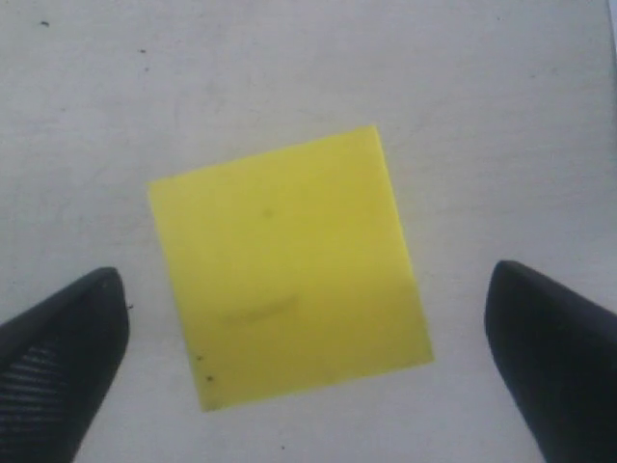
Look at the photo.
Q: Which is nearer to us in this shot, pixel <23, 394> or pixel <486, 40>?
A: Pixel <23, 394> sits closer.
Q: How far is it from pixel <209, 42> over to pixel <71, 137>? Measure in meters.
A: 0.064 m or so.
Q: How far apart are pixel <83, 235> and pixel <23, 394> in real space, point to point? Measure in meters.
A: Estimated: 0.105 m.
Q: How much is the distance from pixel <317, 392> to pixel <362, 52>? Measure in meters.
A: Looks like 0.127 m.
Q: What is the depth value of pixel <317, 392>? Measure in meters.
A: 0.173 m from the camera.
